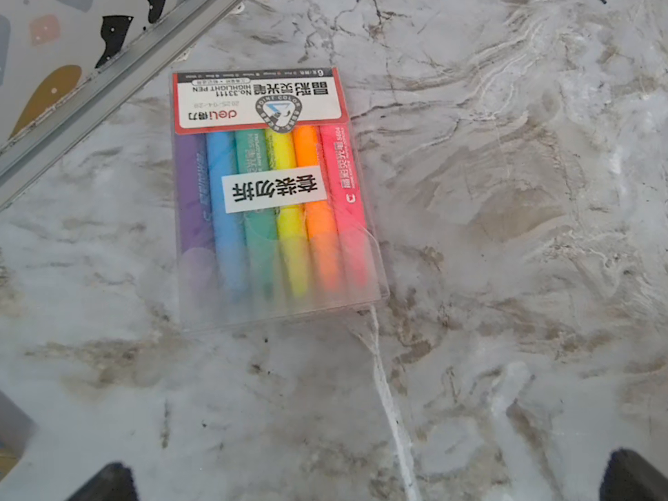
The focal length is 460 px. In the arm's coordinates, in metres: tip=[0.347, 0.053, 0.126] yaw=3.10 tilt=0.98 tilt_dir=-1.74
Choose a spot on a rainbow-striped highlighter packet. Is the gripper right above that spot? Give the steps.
Rainbow-striped highlighter packet: at (278, 245)
Spot straight below the gripper: (309, 487)
Gap right in the picture ≈ -0.021 m
Gap up in the picture ≈ 0.095 m
Picture right, in the arm's axes = (cos(yaw), sin(yaw)) = (cos(3.10), sin(3.10)) = (-0.999, 0.042)
Picture up, in the arm's axes = (-sin(yaw), cos(yaw)) = (-0.042, -0.999)
Move = gap right × picture right + gap up × picture up = -0.021 × (-0.999, 0.042) + 0.095 × (-0.042, -0.999) = (0.017, -0.096) m
Target = tip + move = (0.347, 0.053) + (0.017, -0.096) = (0.364, -0.043) m
Length of the move = √(0.017² + (-0.096)²) = 0.097 m
Lined up (within 0.02 m)? 0.097 ≥ 0.02, so no
